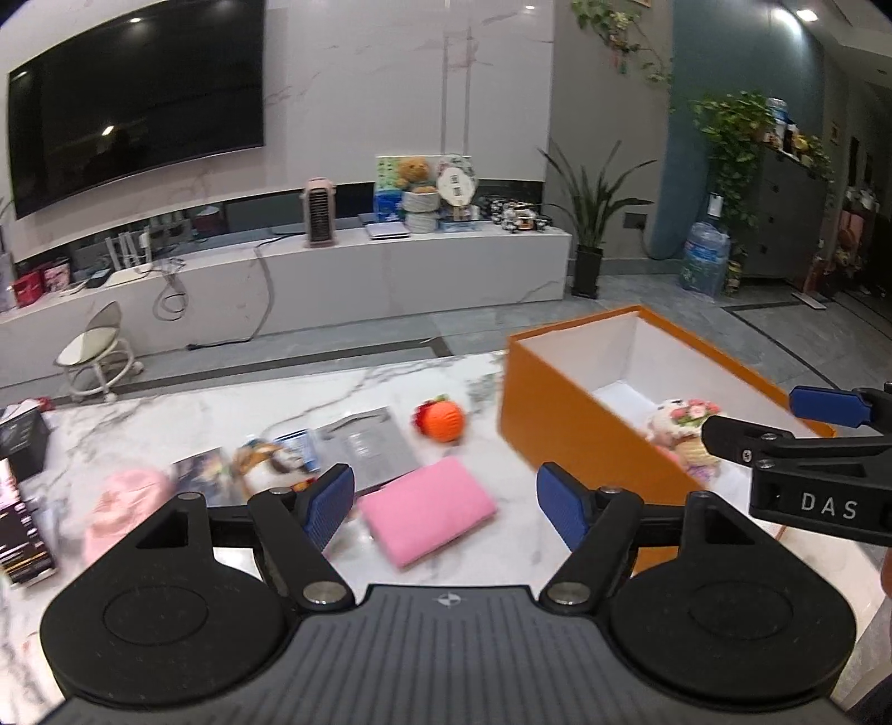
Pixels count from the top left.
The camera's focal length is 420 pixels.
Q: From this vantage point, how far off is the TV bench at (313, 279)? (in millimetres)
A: About 1406 millimetres.
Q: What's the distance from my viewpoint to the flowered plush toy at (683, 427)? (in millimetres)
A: About 358 millimetres.
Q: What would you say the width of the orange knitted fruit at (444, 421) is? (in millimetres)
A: About 55 millimetres.
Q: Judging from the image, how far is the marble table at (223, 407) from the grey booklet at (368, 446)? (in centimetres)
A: About 22.2 centimetres.
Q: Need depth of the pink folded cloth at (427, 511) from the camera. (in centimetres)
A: About 33.2 centimetres.
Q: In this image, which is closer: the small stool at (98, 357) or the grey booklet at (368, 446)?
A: The grey booklet.
